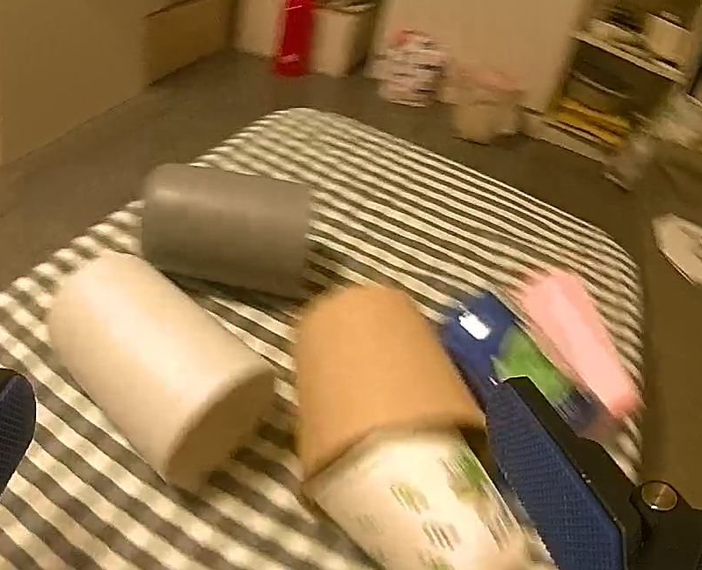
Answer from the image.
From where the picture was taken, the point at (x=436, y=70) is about 73.2 in away.
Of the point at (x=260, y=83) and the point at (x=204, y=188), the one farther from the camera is the point at (x=260, y=83).
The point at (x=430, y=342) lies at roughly 9.5 in from the camera.
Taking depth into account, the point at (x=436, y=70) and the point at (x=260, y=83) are 25.4 in apart.
